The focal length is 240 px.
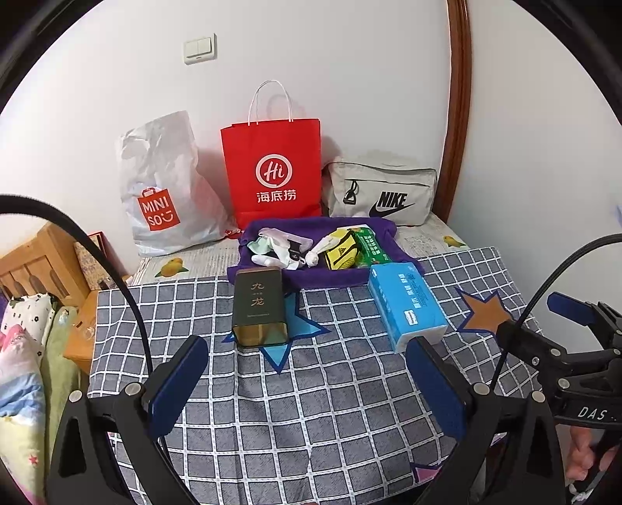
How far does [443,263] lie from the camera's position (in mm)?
497

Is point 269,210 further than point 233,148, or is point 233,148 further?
point 269,210

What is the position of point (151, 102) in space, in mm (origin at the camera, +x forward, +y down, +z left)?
(437, -469, 435)

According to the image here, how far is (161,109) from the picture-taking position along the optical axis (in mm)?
460

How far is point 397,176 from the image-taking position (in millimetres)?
590

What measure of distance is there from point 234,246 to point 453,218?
79.3 cm

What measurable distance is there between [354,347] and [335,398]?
9.2 cm

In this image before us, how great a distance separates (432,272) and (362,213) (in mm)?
236

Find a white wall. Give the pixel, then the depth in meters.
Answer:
(350,78), 0.512 meters

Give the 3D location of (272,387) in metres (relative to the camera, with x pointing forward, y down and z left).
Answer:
(0.304, 0.165, 0.048)

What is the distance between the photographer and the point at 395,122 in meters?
0.619

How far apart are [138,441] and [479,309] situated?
1.792 feet

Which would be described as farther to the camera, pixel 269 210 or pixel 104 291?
pixel 269 210

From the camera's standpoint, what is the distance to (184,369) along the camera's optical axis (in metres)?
0.083

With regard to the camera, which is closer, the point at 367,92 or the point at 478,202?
the point at 367,92

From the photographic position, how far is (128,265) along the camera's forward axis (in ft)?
2.447

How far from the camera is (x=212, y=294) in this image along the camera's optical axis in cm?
42.9

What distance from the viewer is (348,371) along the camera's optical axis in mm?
320
